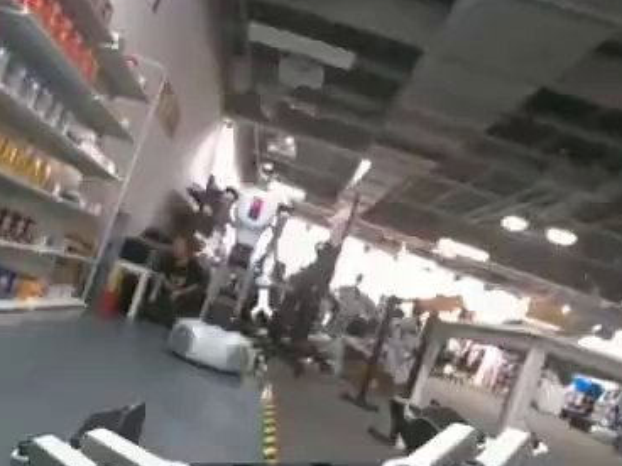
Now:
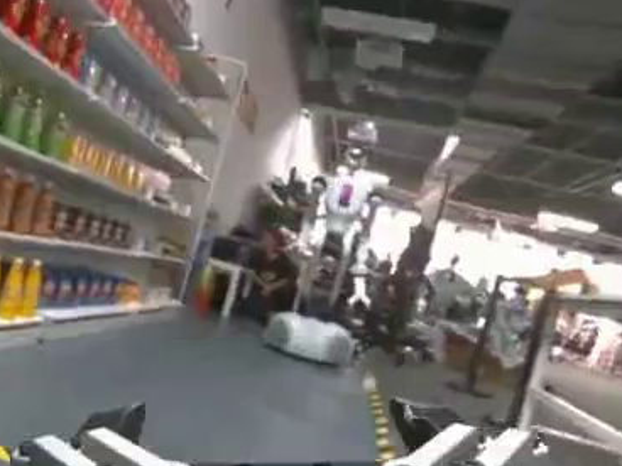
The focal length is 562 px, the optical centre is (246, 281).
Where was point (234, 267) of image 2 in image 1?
[142, 270]
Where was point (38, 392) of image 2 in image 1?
out of view
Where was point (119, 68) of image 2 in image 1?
[30, 58]
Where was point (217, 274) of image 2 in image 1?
[125, 275]
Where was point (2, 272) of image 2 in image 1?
out of view
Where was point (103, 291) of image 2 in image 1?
out of view
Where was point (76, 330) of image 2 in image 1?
out of view
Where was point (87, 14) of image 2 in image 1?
out of view
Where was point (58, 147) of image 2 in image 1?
out of view
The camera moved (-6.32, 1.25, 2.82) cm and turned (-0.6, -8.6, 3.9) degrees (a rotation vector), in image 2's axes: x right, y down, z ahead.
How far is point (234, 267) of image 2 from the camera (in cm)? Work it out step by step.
In image 1: (142, 270)
Lens distortion: small
Corrected for the turn = (142, 270) rotated by (0.6, 8.6, -3.9) degrees = (227, 268)
Shift in x = 227 − 234 = -7 px, too small to triangulate
Estimated depth ≈ 546.7 cm
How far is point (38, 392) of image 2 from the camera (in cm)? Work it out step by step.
In image 1: out of view, so can't triangulate
Estimated depth ≈ 178.4 cm
